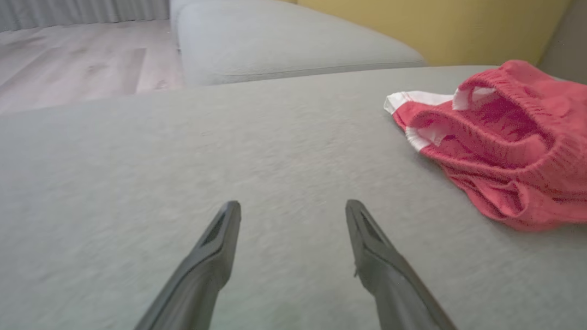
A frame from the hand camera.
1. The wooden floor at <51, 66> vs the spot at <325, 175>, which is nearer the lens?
the spot at <325, 175>
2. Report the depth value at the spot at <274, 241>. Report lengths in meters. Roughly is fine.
0.14 meters
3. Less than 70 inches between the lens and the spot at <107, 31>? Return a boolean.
false
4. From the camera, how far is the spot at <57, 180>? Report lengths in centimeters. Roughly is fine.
17 centimeters
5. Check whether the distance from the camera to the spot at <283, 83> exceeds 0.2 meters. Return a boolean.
true
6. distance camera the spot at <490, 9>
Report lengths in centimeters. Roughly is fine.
60 centimeters
